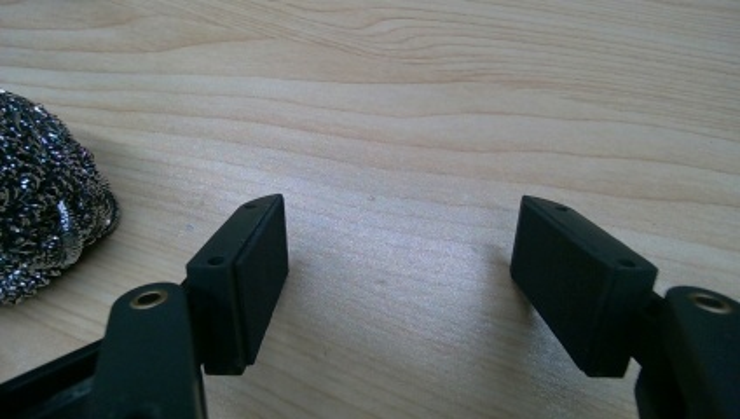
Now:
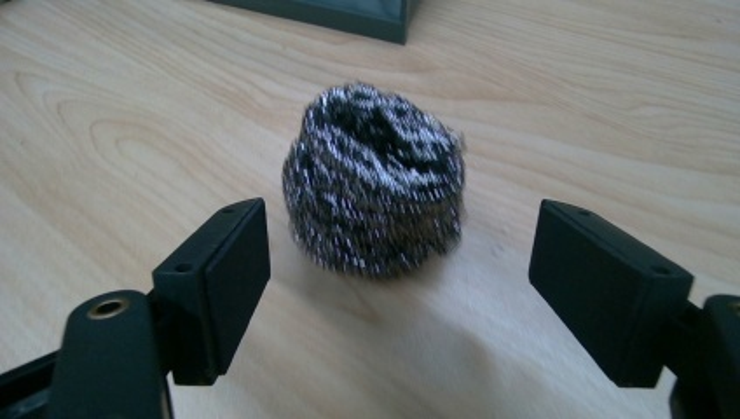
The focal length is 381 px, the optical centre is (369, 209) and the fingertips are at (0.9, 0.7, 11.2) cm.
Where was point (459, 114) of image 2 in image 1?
[162, 68]
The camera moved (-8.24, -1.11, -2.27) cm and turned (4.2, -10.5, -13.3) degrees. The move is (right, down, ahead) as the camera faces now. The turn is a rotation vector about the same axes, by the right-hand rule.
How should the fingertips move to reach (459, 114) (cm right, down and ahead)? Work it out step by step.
In image 1: (162, 68)
Lens distortion: small
With the camera's turn undone = (162, 68) rotated by (-4.2, 10.5, 13.3) degrees = (279, 75)
Shift in x = 279 - 459 = -180 px
Pixels from centre = 279 - 369 = -90 px
Depth = (focal length * move right - pixels from centre * move ahead) / shift = (381 * (-8.24) - (-90) * (-2.27)) / (-180) = (-3139.44 - 204.3) / (-180) = -3343.74 / (-180) = 18.6 cm
Right of the camera = (x - centre x) * depth / focal length = (459 - 369) * 18.6 / 381 = 4.4 cm
Down from the camera = (y - centre y) * depth / focal length = (114 - 209) * 18.6 / 381 = -4.6 cm
From the fingertips = (right, down, depth) - fingertips = (4.4, -4.6, 18.6) - (0.9, 0.7, 11.2) = (3.5, -5.3, 7.4) cm
Would the fingertips close on that exact spot? no
